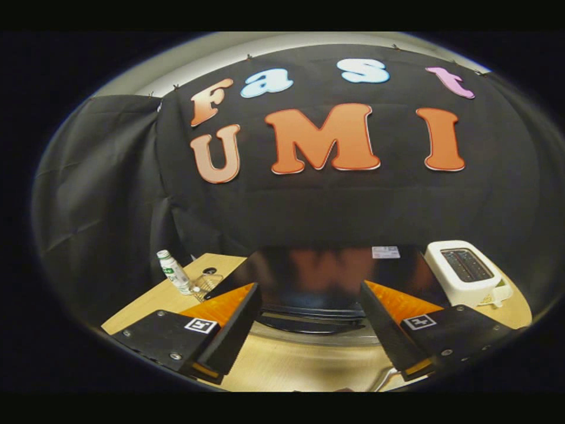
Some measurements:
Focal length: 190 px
> Quick sanity check: the small white bottle at column 173, row 272 more than 100 centimeters out from the camera? Format: JSON
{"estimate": false}
> Quick sanity check: pixel column 381, row 156 more than 90 centimeters out from the camera? Format: JSON
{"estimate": false}
> Quick sanity check: pixel column 281, row 131 more than 100 centimeters out from the camera? Format: JSON
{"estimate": false}
> Quick sanity check: pixel column 282, row 178 more than 200 centimeters out from the camera? Format: JSON
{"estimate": false}
> Quick sanity check: pixel column 238, row 125 more than 200 centimeters out from the camera? Format: JSON
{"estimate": false}
> Quick sanity check: pixel column 159, row 183 more than 50 centimeters out from the camera? Format: JSON
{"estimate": true}
